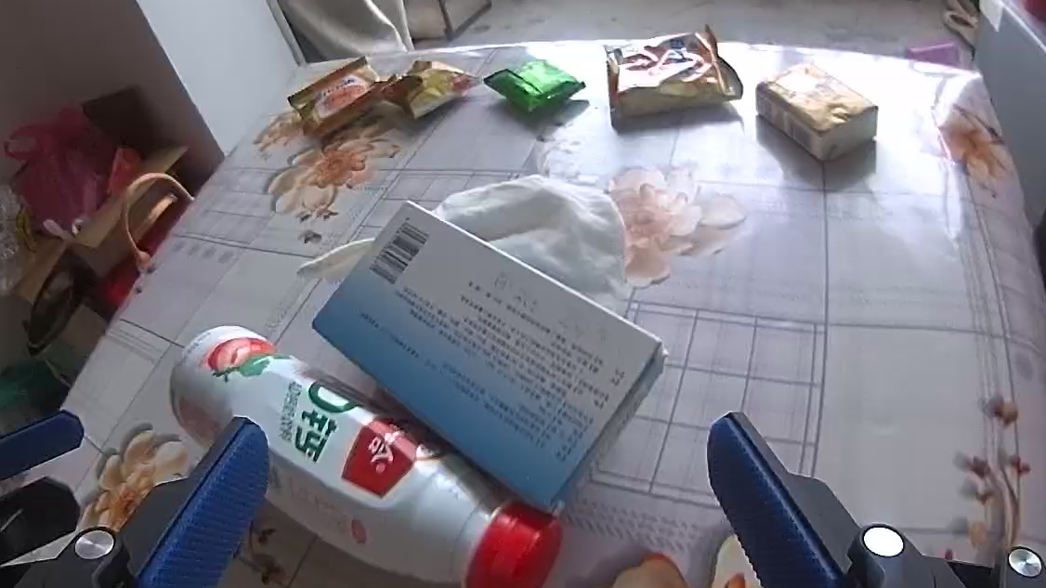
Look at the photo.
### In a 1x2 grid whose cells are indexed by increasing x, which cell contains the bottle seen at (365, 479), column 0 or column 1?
Column 0.

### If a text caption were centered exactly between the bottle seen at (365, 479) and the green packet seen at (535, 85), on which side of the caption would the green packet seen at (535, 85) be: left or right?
Right.

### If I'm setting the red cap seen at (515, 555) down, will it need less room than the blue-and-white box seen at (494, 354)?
Yes.

